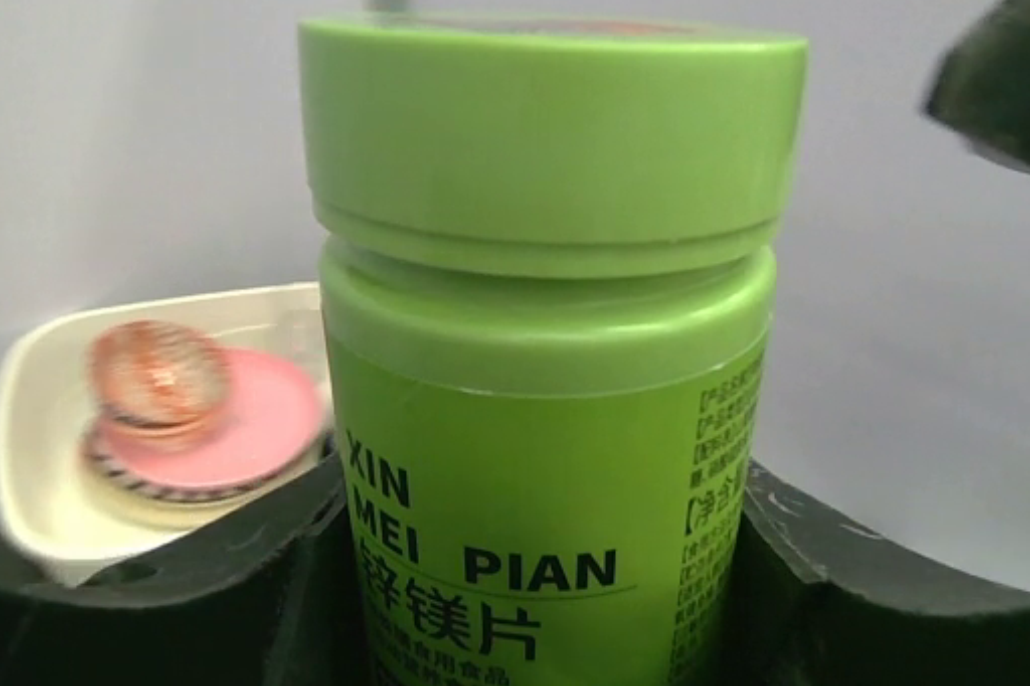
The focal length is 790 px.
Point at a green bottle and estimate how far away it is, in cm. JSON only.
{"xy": [548, 196], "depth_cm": 6.1}
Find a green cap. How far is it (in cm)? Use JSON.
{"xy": [532, 145], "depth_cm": 6.0}
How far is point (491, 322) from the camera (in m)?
0.067
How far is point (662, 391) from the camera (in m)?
0.071
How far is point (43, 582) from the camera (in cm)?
60.8
